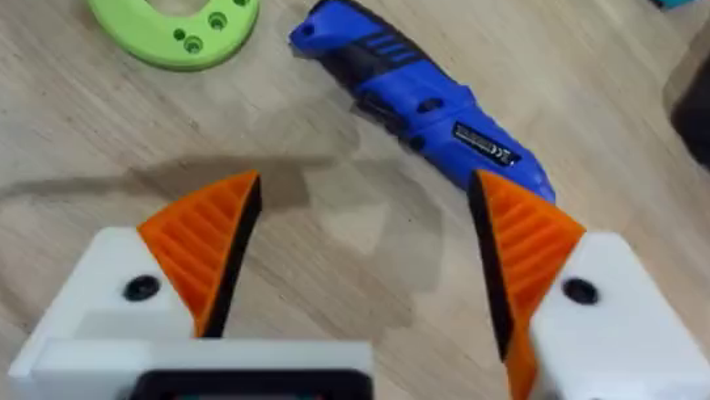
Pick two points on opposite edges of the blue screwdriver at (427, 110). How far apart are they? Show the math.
Physical size ≈ 5.0 cm
Edges: (401, 142), (453, 79)
Size in pixels = √((453 - 401)² + (142 - 79)²) = 82 px
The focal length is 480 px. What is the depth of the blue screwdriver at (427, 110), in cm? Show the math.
Distance = focal length · physical size / size in pixels = 480 · 5.0 / 82 = 29.3 cm
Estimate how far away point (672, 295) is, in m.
0.402
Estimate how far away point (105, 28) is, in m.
0.249
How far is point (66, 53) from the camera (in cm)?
25.8
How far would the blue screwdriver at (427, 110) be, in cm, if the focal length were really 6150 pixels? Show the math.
Distance = focal length · physical size / size in pixels = 6150 · 5.0 / 82 = 375.0 cm
